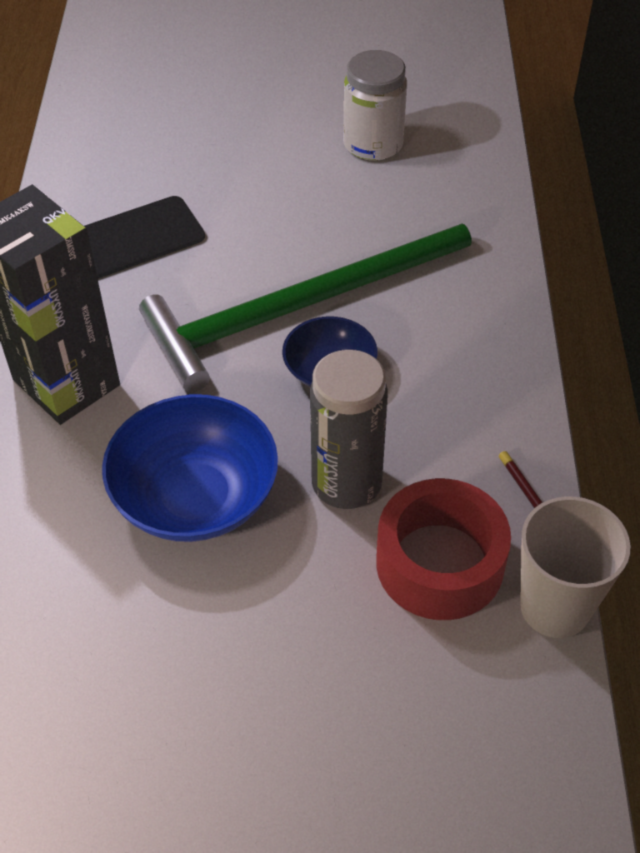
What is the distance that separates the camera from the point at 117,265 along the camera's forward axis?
117.8 cm

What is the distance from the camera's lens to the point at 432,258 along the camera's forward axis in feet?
3.870

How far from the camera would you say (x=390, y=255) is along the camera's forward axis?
116.1 centimetres

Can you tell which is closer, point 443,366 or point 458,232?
point 443,366

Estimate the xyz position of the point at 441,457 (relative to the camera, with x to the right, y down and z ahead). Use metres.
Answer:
(0.108, 0.028, 1.038)

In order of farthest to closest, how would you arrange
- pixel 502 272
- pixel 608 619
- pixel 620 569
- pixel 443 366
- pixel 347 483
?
pixel 608 619 > pixel 502 272 > pixel 443 366 > pixel 347 483 > pixel 620 569

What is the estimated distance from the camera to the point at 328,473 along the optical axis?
0.964 m

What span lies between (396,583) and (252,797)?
197 mm

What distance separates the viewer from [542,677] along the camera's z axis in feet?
2.975

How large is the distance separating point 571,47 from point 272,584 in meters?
2.145

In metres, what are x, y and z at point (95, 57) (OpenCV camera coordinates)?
(-0.271, -0.446, 1.411)

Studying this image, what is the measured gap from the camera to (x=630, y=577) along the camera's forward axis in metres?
1.856

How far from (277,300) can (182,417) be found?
168mm

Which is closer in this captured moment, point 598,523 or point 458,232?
point 598,523

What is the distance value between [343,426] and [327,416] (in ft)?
0.048

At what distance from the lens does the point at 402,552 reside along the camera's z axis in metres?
0.921

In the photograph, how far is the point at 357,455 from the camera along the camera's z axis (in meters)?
0.938
